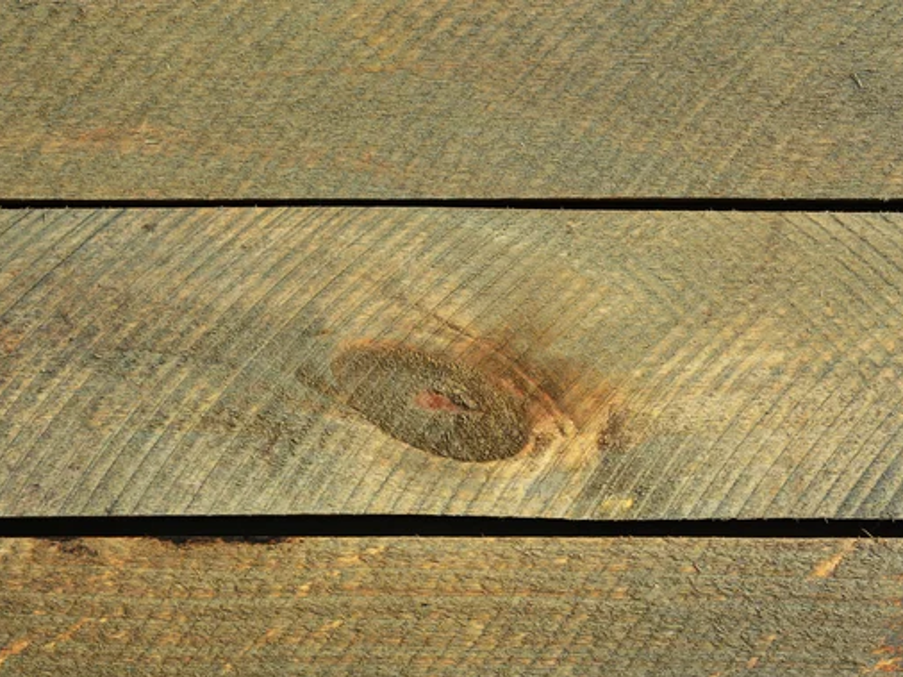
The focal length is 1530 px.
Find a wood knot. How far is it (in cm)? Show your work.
Location: (445, 401)
Edge pixels: (332, 372), (568, 433)
Apparent span = √((568 − 332)² + (433 − 372)²) = 244 px
True span ≈ 8.5 cm
Depth = focal length × true span ÷ apparent span = 1530 × 8.5 ÷ 244 = 53.3 cm
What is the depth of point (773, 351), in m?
0.539
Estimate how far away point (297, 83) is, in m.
0.570
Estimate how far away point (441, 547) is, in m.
0.526
